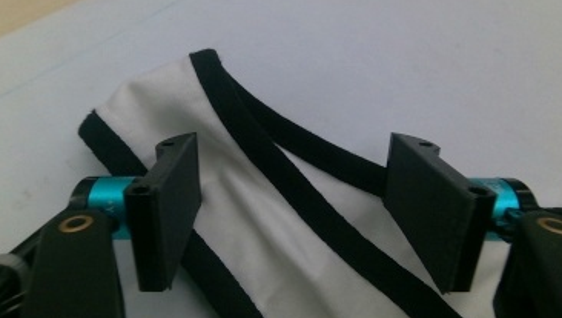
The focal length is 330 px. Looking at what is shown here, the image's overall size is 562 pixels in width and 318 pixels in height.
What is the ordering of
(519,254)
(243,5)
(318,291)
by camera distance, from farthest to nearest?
(243,5) → (318,291) → (519,254)

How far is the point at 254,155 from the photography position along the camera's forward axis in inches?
4.42

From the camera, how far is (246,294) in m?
0.096

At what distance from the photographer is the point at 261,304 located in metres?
0.096

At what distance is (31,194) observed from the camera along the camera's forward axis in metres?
0.101

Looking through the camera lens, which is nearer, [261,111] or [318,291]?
[318,291]

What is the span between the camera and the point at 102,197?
7.0cm

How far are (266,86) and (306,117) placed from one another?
20 mm

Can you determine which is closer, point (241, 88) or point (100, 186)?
point (100, 186)

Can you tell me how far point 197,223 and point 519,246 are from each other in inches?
3.18

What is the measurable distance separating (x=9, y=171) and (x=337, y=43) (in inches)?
5.06

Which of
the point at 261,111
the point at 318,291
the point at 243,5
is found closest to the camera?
the point at 318,291

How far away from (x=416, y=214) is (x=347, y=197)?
0.102 feet

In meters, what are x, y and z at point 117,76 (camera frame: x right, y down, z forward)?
(-0.062, -0.031, 0.122)

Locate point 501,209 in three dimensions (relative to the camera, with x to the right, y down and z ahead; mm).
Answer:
(48, 11, 74)

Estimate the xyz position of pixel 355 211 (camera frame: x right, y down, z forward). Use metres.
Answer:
(0.024, 0.017, 0.111)

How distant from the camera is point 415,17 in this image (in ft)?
0.499

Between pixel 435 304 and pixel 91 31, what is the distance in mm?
156

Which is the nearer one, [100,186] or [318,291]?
[100,186]

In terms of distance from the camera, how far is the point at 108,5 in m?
0.136

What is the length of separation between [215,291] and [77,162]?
0.062 metres

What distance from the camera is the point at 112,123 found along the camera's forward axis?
0.113 m

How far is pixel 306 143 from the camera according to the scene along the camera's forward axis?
0.118m
